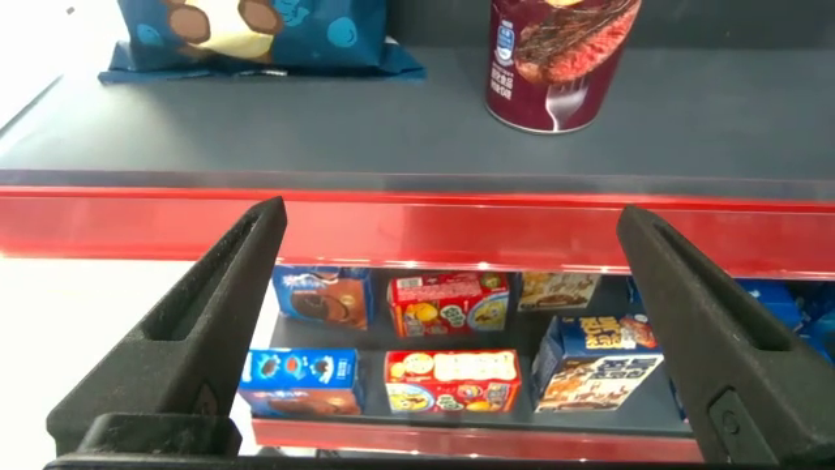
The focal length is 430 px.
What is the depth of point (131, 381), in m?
0.070
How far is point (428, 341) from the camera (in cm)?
55.7
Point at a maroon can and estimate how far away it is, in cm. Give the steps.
Position in the image: (557, 38)
Edges: (491, 66), (616, 66)
Size in the image = 616 - 491 = 125 px
Physical size ≈ 6.2 cm
Depth = focal length × physical size / size in the image = 430 × 6.2 / 125 = 21.3 cm
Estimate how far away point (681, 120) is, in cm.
24.0
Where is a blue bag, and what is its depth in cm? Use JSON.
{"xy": [198, 38], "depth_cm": 24.1}
